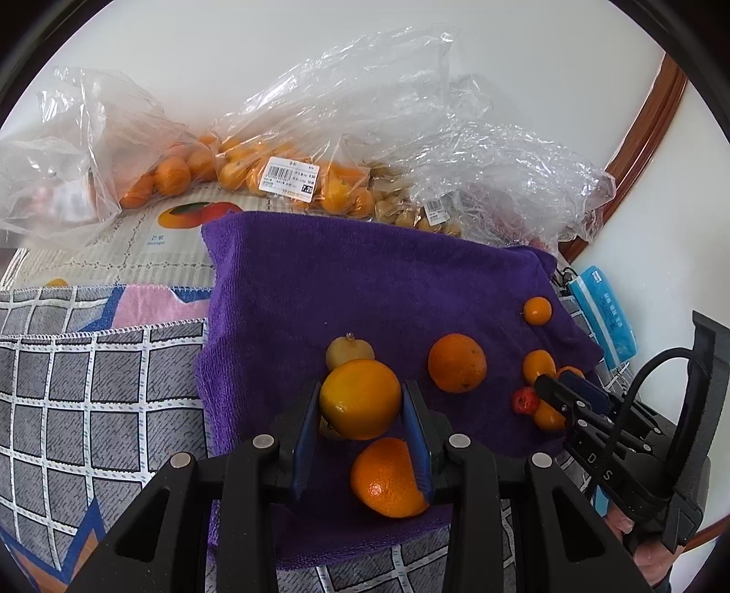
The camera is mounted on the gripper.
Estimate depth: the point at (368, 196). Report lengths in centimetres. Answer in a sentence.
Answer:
Looking through the camera, the point at (368, 196) is about 27.0 centimetres away.
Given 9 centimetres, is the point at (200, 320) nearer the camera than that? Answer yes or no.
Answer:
no
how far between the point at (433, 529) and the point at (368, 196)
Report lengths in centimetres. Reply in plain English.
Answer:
Straight-line distance, the point at (433, 529) to the point at (368, 196): 28.1 centimetres.
